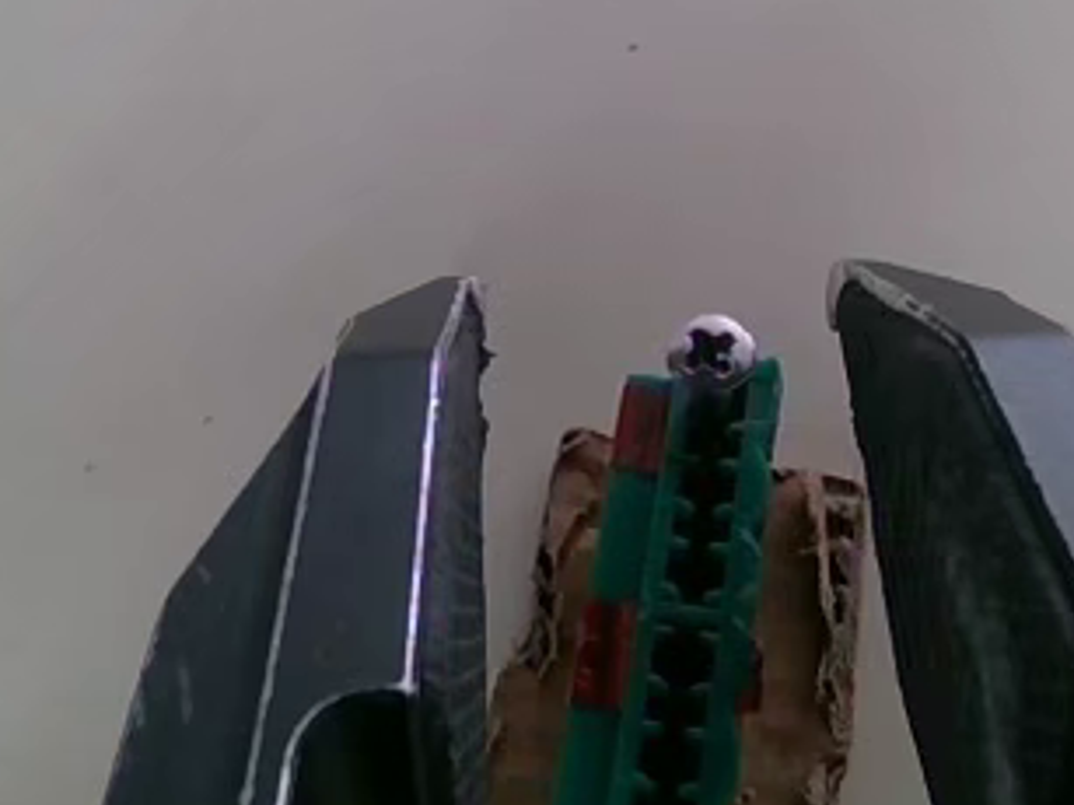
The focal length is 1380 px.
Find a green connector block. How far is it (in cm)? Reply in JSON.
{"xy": [662, 659], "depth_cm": 9.4}
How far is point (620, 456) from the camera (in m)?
0.101
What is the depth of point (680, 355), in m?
0.099
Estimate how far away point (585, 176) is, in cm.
12.3
